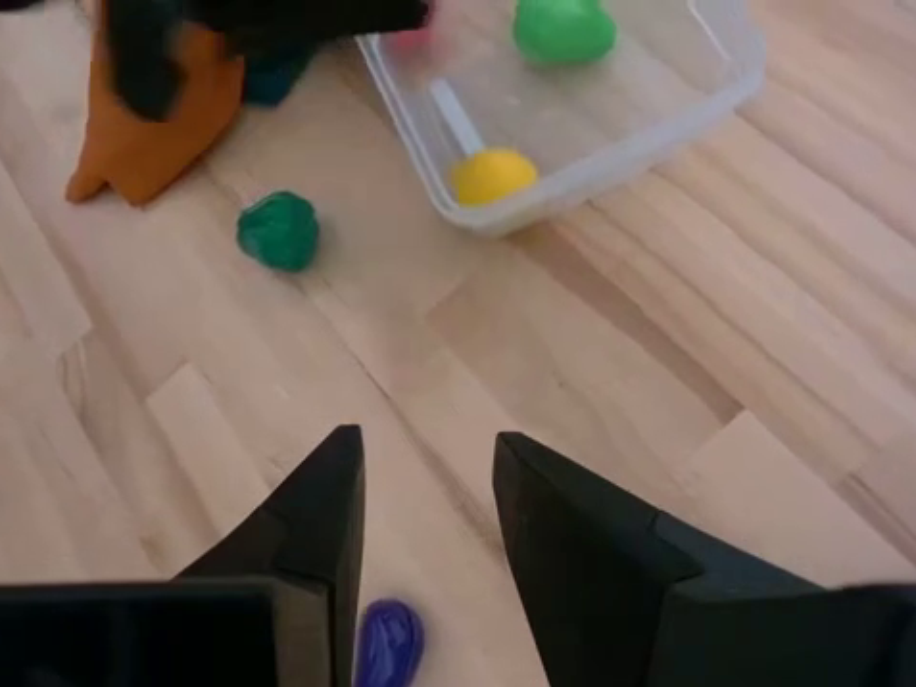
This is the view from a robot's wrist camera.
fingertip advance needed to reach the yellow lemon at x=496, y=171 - 10.4 inches.
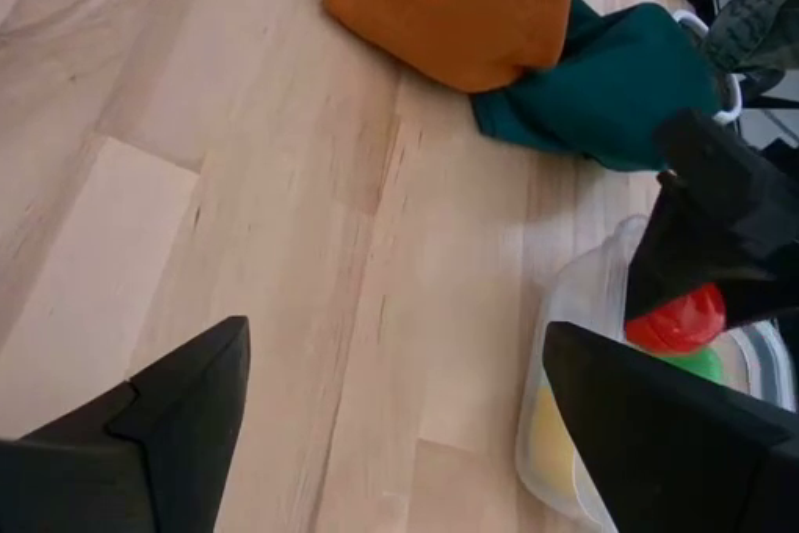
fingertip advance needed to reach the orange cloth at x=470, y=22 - 8.8 inches.
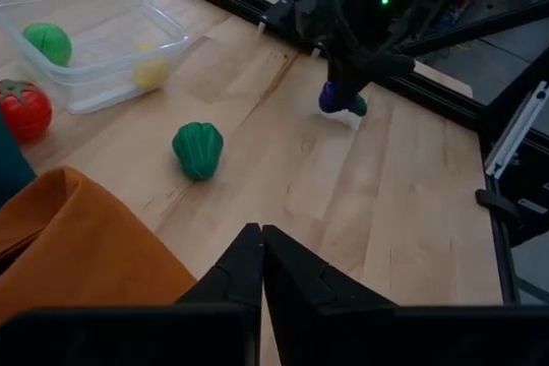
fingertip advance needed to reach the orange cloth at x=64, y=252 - 2.1 inches.
